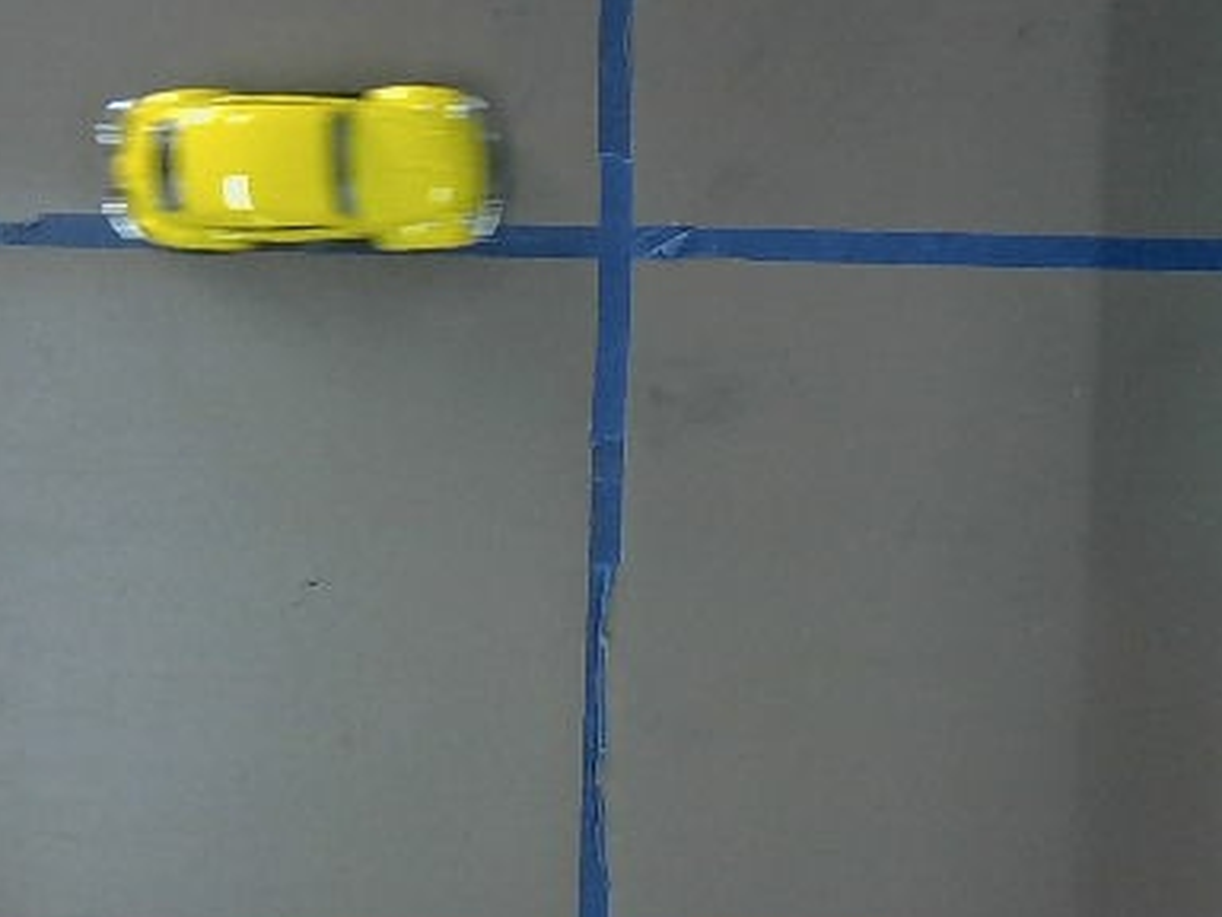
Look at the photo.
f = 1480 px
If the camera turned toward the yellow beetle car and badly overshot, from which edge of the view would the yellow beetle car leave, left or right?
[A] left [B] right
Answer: B
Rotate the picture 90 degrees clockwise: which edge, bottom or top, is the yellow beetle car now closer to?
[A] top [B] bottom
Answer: A
